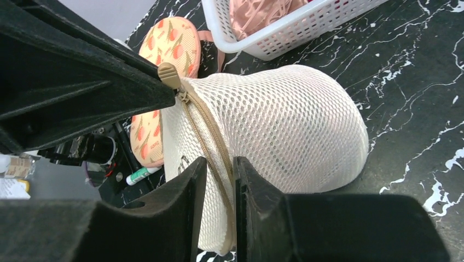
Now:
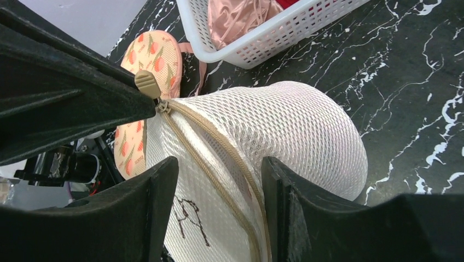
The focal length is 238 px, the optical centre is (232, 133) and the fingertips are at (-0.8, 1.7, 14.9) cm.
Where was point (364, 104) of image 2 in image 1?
[384, 103]
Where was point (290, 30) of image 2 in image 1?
[313, 23]
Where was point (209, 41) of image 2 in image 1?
[229, 30]
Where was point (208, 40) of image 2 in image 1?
[229, 29]
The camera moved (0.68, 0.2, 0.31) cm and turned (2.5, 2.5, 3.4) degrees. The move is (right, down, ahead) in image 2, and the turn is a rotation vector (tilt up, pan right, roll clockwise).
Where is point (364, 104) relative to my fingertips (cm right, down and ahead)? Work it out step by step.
Match in image 1: (384, 103)
Lens distortion: small
With the camera's turn undone = (384, 103) rotated by (-2.5, -2.5, -3.4) degrees = (367, 106)
Parallax in x = 367 − 364 = 3 px, too small to triangulate
Depth ≈ 30.4 cm
Right of the camera = (x − centre x) × depth ÷ focal length = (364 − 232) × 30.4 ÷ 238 = 16.9 cm
Down from the camera = (y − centre y) × depth ÷ focal length = (104 − 133) × 30.4 ÷ 238 = -3.7 cm
From the fingertips = (right, down, depth) − fingertips = (16.9, -3.7, 30.4) − (-0.8, 1.7, 14.9) = (17.7, -5.4, 15.5) cm
Would closing now pinch that exact spot? no
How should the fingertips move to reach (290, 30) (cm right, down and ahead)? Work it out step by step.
Match in image 1: (313, 23)
Lens distortion: small
With the camera's turn undone = (313, 23) rotated by (-2.5, -2.5, -3.4) degrees = (294, 33)
Parallax in x = 294 − 290 = 4 px, too small to triangulate
Depth ≈ 32.3 cm
Right of the camera = (x − centre x) × depth ÷ focal length = (290 − 232) × 32.3 ÷ 238 = 7.9 cm
Down from the camera = (y − centre y) × depth ÷ focal length = (30 − 133) × 32.3 ÷ 238 = -14.0 cm
From the fingertips = (right, down, depth) − fingertips = (7.9, -14.0, 32.3) − (-0.8, 1.7, 14.9) = (8.7, -15.7, 17.4) cm
Would closing now pinch that exact spot? no
